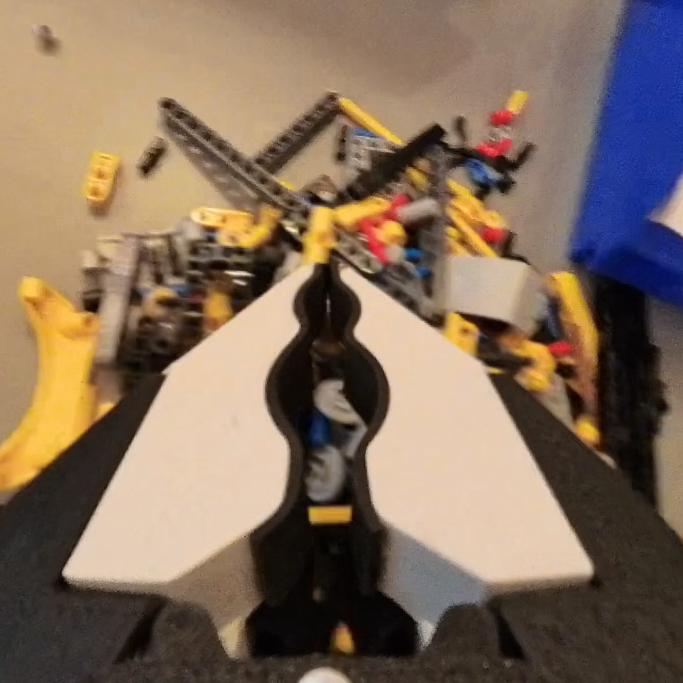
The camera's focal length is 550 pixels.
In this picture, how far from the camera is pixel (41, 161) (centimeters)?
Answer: 21.7 centimeters from the camera.
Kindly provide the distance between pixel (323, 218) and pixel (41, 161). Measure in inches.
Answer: 4.7 inches
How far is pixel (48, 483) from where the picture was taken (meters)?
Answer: Maybe 0.076 meters.
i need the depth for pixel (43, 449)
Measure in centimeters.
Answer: Looks like 18.5 centimeters.
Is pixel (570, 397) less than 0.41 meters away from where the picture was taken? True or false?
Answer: true
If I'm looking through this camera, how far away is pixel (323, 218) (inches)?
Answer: Roughly 7.9 inches from the viewpoint.
